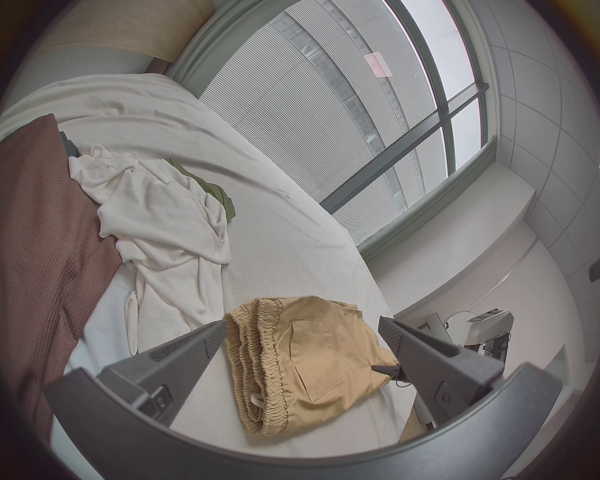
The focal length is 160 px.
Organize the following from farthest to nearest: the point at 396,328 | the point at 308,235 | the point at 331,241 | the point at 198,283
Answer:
1. the point at 331,241
2. the point at 308,235
3. the point at 198,283
4. the point at 396,328

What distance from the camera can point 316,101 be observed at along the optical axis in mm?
897

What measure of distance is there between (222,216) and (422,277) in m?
2.170

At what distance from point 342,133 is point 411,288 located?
6.013 feet

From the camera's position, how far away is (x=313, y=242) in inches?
24.31

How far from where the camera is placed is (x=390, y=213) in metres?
1.687

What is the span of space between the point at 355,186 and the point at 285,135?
0.749 m

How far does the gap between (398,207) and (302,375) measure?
192.3 centimetres

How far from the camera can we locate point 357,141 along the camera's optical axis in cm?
117.3

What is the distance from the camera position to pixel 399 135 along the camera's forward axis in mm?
1186

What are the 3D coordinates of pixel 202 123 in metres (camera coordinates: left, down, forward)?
(0.369, -0.445, 0.473)

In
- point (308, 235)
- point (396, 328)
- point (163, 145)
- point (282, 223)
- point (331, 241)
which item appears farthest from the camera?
point (331, 241)

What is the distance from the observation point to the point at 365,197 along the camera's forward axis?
146.9cm

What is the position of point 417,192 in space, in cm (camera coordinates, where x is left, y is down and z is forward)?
(-133.6, -54.2, 153.8)

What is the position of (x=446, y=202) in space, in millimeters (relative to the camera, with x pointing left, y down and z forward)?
(-1879, -490, 1598)

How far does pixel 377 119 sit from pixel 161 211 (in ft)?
5.050

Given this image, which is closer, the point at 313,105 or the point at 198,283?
the point at 198,283

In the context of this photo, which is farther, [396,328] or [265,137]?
[265,137]

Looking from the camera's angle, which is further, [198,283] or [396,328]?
[198,283]

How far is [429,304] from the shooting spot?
1878mm

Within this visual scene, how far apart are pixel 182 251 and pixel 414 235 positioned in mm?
2359

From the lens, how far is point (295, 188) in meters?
1.018

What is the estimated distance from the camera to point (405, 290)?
5.602 feet
